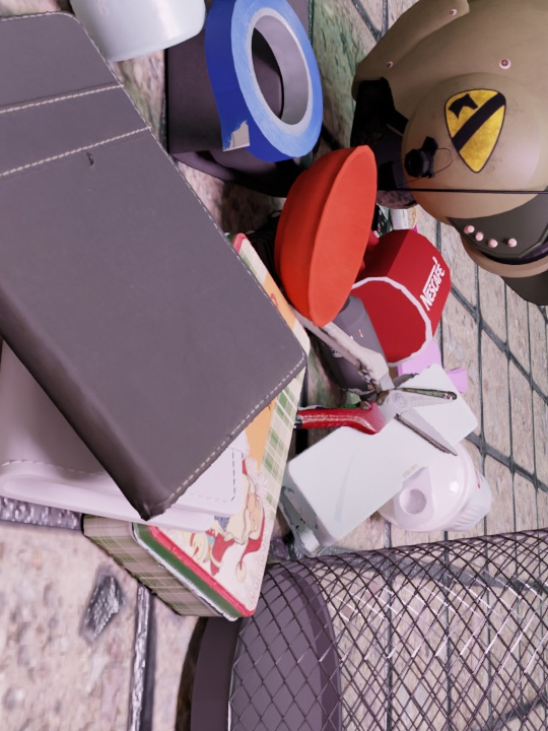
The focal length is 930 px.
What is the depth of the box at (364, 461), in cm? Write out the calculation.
Edges: (286, 521), (462, 398)
Physical size parallel to the image plane ≈ 16.4 cm
Apparent size = sqrt((462 - 286)^2 + (521 - 398)^2) = 215 px
Depth = focal length * physical size / apparent size = 930 * 16.4 / 215 = 70.9 cm
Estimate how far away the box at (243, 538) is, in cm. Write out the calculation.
Edges: (241, 235), (190, 616)
Physical size parallel to the image plane ≈ 22.2 cm
Apparent size = sqrt((241 - 190)^2 + (616 - 235)^2) = 384 px
Depth = focal length * physical size / apparent size = 930 * 22.2 / 384 = 53.8 cm
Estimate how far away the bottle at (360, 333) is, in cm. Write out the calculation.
Edges: (352, 295), (365, 394)
Physical size parallel to the image plane ≈ 8.2 cm
Apparent size = sqrt((365 - 352)^2 + (394 - 295)^2) = 100 px
Depth = focal length * physical size / apparent size = 930 * 8.2 / 100 = 76.3 cm
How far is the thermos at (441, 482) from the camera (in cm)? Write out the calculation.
Edges: (381, 516), (472, 458)
Physical size parallel to the image plane ≈ 10.3 cm
Apparent size = sqrt((472 - 381)^2 + (516 - 458)^2) = 108 px
Depth = focal length * physical size / apparent size = 930 * 10.3 / 108 = 88.7 cm
